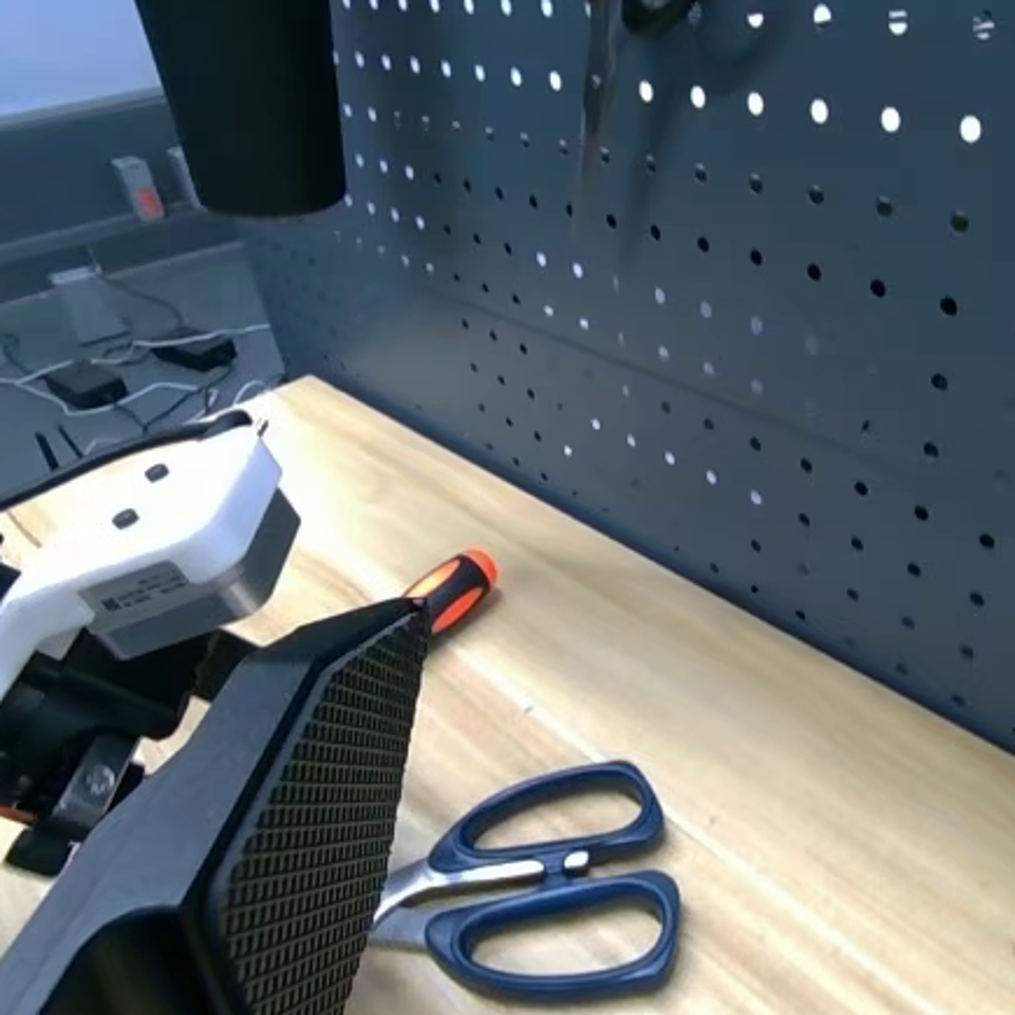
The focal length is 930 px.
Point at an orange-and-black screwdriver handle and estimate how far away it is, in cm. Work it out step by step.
Pixel: (460, 582)
Opposite edges: (440, 564), (472, 610)
Size in pixels = √((472 - 440)² + (610 - 564)²) = 56 px
Physical size ≈ 2.6 cm
Distance from the camera = focal length × physical size / size in pixels = 930 × 2.6 / 56 = 43.2 cm
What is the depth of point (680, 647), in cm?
42.6
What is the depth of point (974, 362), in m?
0.294
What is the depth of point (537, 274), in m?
0.436
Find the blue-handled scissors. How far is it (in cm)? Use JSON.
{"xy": [446, 932], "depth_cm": 30.9}
